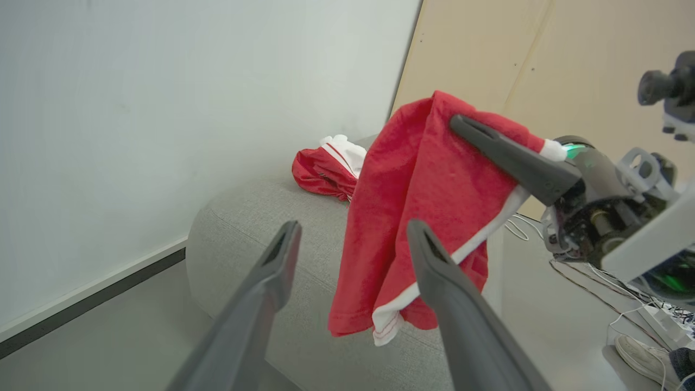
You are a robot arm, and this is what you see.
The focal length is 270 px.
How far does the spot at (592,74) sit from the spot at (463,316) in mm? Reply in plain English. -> Measured point to point, the spot at (463,316) and the spot at (592,74) are 1515 mm apart.
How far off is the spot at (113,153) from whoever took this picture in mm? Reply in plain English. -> The camera sees the spot at (113,153) at a depth of 510 mm.
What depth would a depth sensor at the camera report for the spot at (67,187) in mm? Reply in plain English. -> The distance from the camera to the spot at (67,187) is 464 mm.
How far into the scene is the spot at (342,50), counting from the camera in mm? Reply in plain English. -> From the viewpoint of this photo, the spot at (342,50) is 1025 mm away.
